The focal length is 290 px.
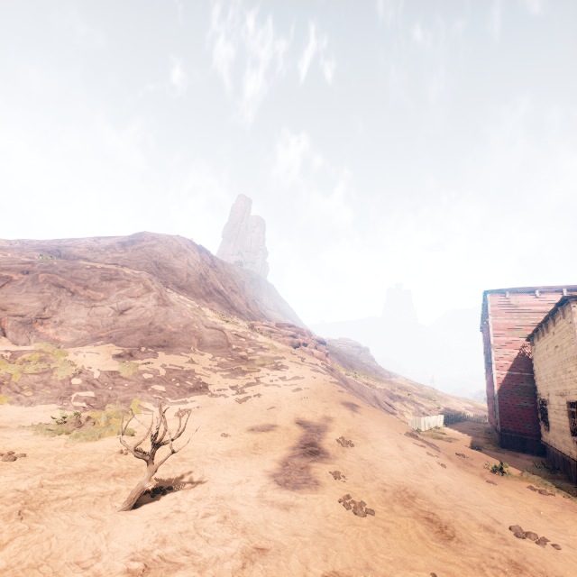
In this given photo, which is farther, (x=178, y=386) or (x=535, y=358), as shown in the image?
(x=535, y=358)

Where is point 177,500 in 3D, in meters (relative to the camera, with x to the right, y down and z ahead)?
(-2.37, 4.51, 6.13)

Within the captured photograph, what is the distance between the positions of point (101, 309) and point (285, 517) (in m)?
22.1

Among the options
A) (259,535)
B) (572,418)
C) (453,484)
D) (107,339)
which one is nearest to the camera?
(259,535)

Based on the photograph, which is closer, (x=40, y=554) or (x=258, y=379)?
(x=40, y=554)

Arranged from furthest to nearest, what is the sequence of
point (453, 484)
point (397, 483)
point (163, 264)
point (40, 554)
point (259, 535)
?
point (163, 264) > point (453, 484) > point (397, 483) > point (259, 535) > point (40, 554)

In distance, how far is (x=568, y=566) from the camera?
5.57m

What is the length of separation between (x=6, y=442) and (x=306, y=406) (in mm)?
10829

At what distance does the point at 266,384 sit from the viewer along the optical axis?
16.6m

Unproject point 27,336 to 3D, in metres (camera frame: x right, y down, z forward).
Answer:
(-16.67, 3.08, 18.42)

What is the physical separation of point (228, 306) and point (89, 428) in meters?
29.5

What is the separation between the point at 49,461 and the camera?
7.39m

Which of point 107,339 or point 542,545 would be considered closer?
point 542,545

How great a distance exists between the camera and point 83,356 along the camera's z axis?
53.8ft

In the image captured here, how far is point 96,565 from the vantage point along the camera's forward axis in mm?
4000

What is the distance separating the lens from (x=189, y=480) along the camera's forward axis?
723 cm

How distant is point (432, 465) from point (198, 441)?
8403mm

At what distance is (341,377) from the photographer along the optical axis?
23.9m

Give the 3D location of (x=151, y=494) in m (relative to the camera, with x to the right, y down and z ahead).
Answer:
(-2.92, 4.40, 6.16)

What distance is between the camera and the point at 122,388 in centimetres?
1393

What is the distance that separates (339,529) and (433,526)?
2.26 m

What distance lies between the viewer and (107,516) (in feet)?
17.1

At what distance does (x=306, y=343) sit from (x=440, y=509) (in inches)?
1118
